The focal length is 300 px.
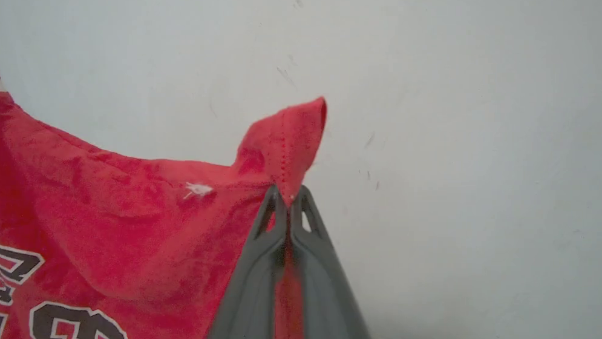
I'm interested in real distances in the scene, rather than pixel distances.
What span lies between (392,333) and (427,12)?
1.878 ft

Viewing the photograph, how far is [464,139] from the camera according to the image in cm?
40.0

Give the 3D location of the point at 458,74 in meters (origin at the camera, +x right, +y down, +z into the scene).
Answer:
(0.194, -0.117, 0.367)

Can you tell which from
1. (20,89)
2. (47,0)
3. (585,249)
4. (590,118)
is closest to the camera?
(590,118)

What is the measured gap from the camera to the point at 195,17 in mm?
437

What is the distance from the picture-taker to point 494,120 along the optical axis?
37.8cm

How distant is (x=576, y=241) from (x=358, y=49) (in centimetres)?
39.9

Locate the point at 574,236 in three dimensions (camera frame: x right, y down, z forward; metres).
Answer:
(0.374, 0.092, 0.413)

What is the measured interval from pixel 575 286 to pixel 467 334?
0.192 m

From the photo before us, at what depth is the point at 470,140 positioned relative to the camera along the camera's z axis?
15.69 inches

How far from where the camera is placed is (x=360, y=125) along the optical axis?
435mm

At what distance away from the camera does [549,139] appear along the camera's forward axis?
0.369 metres

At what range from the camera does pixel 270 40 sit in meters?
0.419

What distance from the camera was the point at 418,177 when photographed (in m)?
0.444

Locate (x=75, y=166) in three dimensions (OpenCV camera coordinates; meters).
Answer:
(-0.150, -0.002, 0.190)

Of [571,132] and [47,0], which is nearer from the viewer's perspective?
[571,132]

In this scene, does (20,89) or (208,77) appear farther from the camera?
(20,89)

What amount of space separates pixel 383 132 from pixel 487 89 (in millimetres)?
135

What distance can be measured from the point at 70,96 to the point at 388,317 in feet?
2.613

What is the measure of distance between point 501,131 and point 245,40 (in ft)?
1.207

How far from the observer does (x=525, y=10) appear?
320mm

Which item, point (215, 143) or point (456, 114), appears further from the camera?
point (215, 143)

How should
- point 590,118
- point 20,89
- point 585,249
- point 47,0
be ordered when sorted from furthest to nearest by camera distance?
point 20,89, point 47,0, point 585,249, point 590,118
